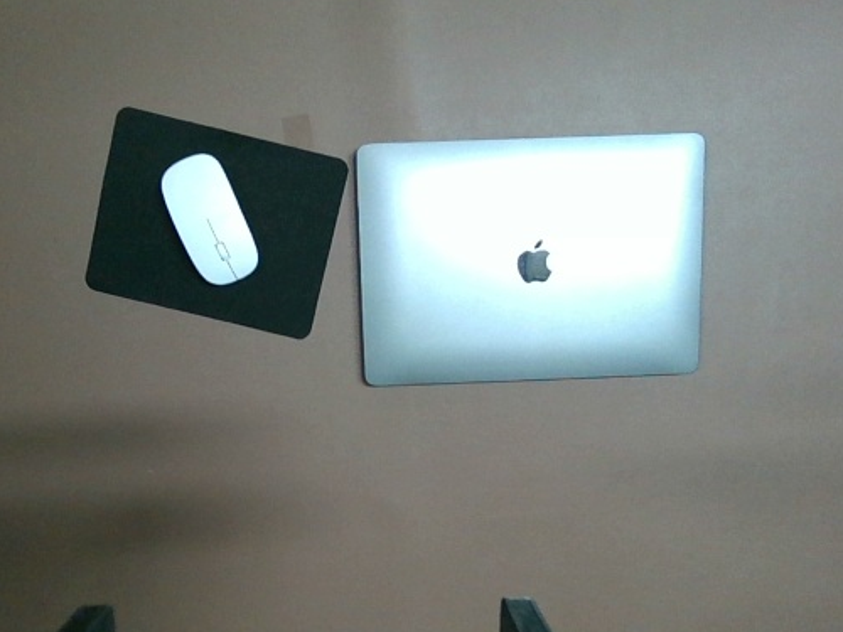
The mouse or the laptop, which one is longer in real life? The laptop.
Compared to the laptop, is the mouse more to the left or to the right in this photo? Left.
